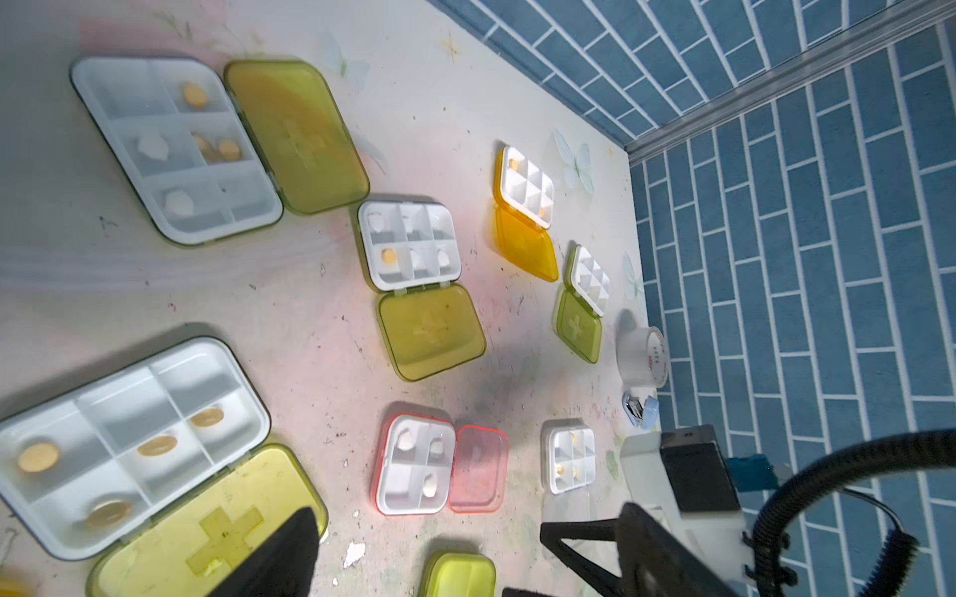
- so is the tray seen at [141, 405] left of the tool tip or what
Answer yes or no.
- yes
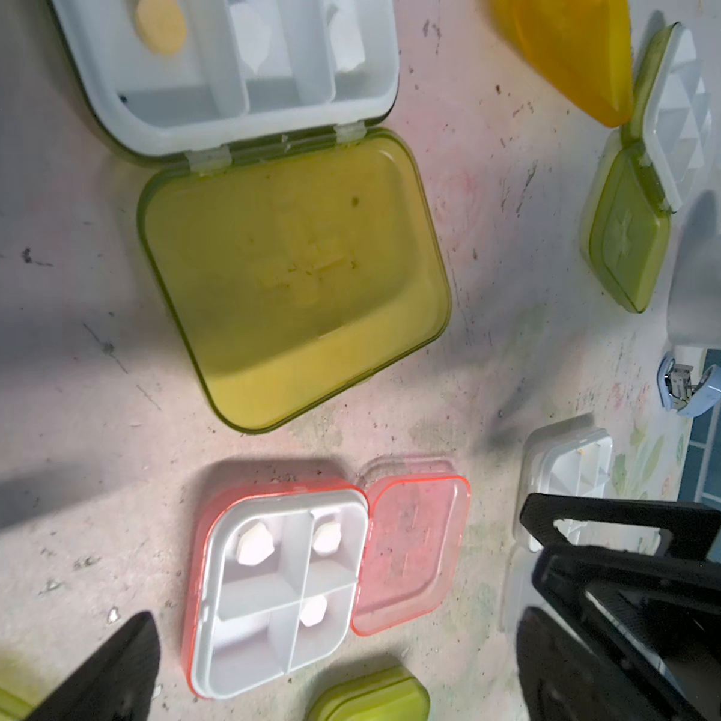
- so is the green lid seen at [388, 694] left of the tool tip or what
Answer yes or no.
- no
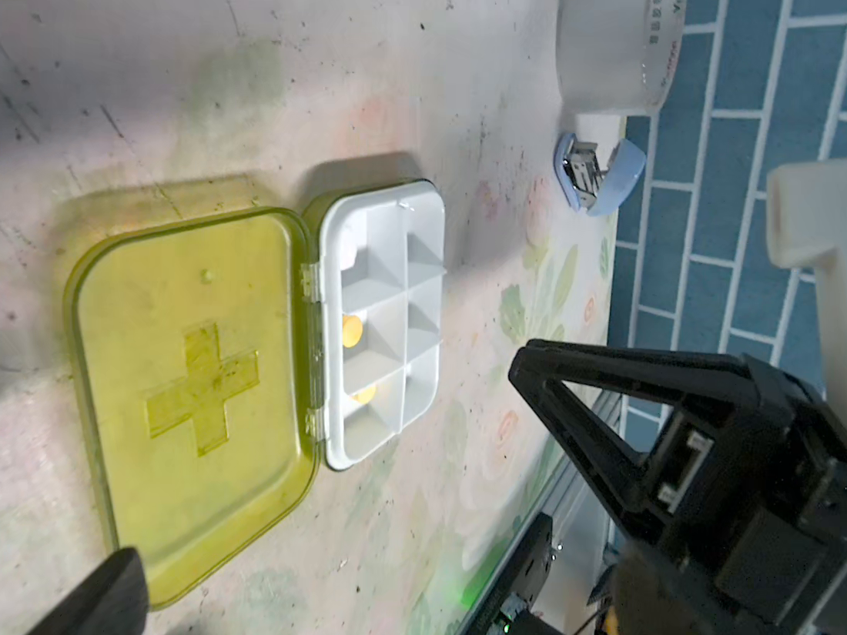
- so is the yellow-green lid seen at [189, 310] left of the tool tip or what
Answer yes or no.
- yes
